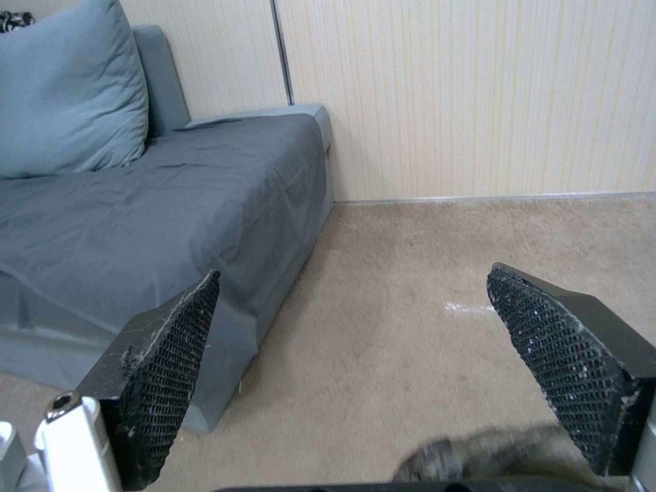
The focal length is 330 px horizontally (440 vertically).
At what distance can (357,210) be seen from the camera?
1167mm

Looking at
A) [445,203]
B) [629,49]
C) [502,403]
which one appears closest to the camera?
[502,403]

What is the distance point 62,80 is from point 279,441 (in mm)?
1005

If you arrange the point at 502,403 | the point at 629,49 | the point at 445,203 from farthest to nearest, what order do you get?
the point at 445,203 → the point at 629,49 → the point at 502,403

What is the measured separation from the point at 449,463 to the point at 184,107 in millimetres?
1215

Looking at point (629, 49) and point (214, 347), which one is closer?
point (214, 347)

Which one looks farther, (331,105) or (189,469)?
(331,105)

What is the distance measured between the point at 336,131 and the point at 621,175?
2.716ft

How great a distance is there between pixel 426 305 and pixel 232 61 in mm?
828

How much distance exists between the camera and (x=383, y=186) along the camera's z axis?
1.166 m

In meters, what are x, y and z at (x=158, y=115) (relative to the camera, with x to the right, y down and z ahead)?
(-0.564, -0.342, 1.130)

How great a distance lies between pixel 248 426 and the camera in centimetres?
63.5

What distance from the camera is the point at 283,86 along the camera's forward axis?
1075 millimetres

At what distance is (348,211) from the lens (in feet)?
3.840

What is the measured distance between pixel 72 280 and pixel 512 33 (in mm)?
1048

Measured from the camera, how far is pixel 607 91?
860 mm

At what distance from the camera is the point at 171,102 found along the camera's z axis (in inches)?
44.97

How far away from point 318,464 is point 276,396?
0.481 ft

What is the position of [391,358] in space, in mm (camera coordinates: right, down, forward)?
(141, 173, 712)

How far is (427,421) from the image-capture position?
0.599m

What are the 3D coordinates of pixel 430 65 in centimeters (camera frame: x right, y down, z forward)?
(29.8, -39.0, 94.3)

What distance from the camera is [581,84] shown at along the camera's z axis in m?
0.871
